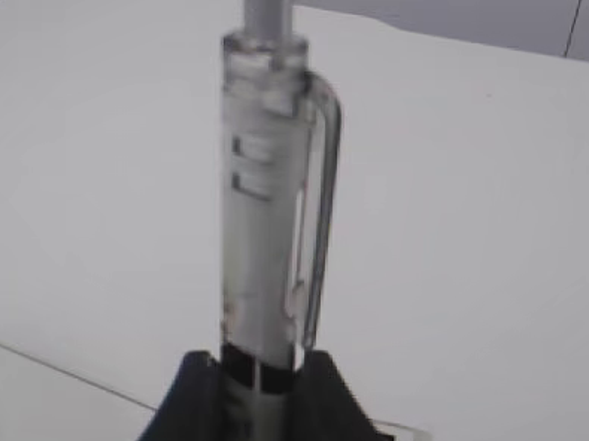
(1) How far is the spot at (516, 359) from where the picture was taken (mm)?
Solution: 384
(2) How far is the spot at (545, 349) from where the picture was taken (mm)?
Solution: 391
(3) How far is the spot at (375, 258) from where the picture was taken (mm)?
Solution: 454
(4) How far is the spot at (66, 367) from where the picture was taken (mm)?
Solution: 364
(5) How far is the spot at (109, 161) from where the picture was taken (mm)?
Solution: 542
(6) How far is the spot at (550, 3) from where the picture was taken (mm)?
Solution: 813
